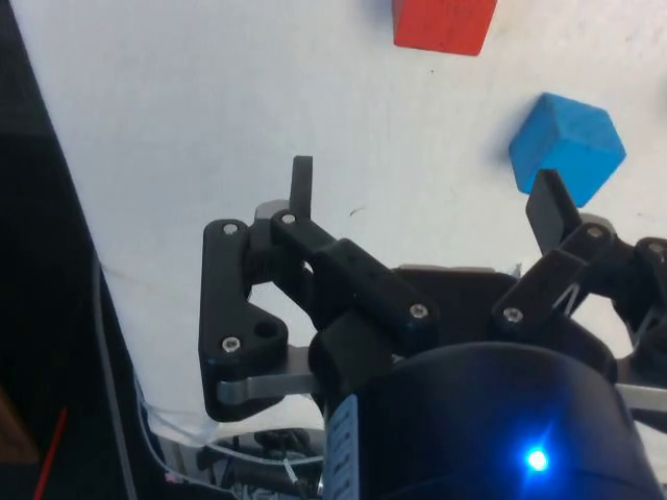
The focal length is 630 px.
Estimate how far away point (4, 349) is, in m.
1.13
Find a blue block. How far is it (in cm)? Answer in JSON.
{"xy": [568, 135], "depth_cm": 40.2}
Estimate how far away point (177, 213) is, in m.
0.53
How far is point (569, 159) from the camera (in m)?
0.41
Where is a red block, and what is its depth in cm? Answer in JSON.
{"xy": [452, 26], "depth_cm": 34.5}
